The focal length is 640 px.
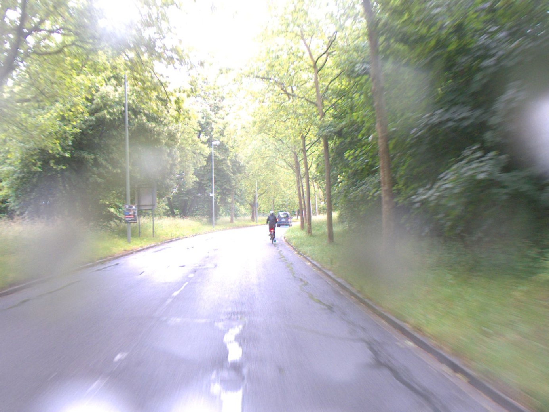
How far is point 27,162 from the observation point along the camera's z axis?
34.3 meters

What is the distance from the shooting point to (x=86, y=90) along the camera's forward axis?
31.3m

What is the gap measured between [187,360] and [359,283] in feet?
21.6

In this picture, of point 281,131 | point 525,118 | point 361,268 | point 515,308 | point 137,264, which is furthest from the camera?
point 281,131

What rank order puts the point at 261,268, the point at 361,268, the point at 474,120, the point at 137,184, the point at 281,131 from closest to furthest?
the point at 474,120
the point at 361,268
the point at 261,268
the point at 137,184
the point at 281,131

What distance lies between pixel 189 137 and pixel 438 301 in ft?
169

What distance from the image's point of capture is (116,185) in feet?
119

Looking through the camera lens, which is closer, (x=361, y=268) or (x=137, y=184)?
(x=361, y=268)

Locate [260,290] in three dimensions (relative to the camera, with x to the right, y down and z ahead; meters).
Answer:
(-0.30, 1.68, 13.33)

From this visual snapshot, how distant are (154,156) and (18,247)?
53.6ft

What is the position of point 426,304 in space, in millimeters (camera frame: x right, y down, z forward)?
(2199, 1366, 9333)

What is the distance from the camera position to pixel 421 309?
897 centimetres

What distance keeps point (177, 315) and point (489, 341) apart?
5100 mm

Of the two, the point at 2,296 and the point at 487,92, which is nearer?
the point at 2,296

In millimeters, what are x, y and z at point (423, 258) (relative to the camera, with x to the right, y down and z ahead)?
(3673, 1239, 15922)

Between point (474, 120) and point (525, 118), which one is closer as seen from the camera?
point (525, 118)

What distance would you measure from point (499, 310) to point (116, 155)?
30277mm

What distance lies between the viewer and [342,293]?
13100 mm

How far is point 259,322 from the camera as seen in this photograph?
9.26m

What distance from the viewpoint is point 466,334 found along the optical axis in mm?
7245

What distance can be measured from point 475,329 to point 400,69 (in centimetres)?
1213

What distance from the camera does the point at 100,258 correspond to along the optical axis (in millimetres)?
21735

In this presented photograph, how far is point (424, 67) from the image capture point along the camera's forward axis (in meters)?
15.4
